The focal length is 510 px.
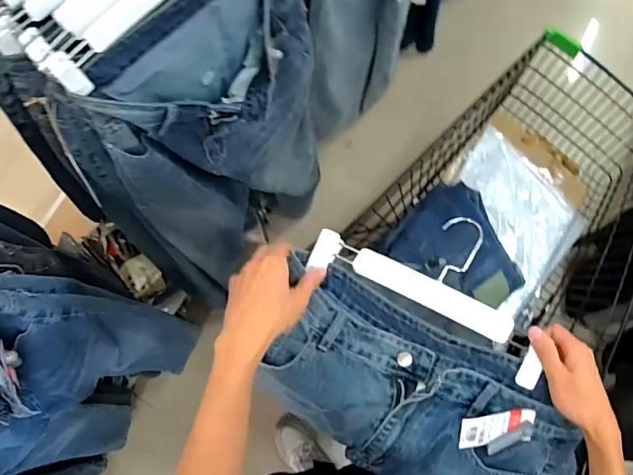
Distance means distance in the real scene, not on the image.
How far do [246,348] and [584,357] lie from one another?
359 millimetres

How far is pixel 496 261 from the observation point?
3.406ft

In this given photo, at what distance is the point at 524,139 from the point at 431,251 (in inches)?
15.77

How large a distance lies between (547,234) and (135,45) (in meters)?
0.985

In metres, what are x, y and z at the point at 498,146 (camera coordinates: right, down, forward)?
(0.432, -0.221, 1.145)

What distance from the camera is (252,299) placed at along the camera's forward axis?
20.04 inches

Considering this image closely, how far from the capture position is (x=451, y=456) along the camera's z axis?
20.67 inches

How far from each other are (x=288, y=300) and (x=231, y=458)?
176 millimetres

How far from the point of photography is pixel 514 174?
114.2 centimetres

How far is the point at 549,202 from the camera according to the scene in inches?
44.58

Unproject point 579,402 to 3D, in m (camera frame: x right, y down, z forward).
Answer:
(0.278, 0.166, 0.461)

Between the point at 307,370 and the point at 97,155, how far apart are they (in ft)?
1.342

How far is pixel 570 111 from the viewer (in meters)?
1.072

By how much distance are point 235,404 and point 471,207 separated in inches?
31.28

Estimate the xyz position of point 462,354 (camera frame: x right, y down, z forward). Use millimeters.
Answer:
(170, 134, 564)

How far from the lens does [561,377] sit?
479mm

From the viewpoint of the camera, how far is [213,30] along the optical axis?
0.594 meters

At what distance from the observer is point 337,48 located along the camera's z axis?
1.087 metres
